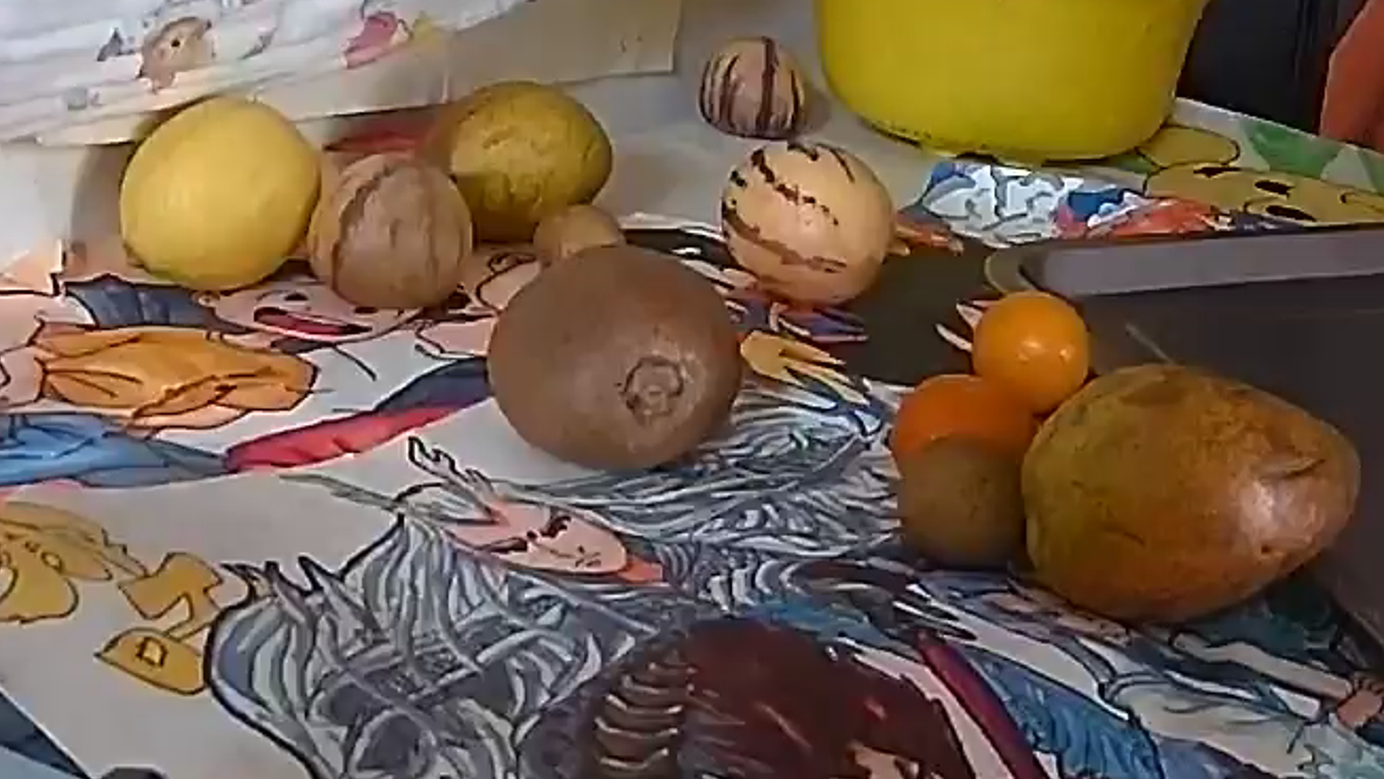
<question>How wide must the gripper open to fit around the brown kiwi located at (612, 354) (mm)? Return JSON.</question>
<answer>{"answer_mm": 56}</answer>
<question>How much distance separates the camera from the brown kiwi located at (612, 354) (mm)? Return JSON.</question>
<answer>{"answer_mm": 340}</answer>
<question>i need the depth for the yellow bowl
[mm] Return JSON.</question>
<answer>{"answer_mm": 657}</answer>
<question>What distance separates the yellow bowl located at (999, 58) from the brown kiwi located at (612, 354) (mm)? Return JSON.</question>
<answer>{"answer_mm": 377}</answer>
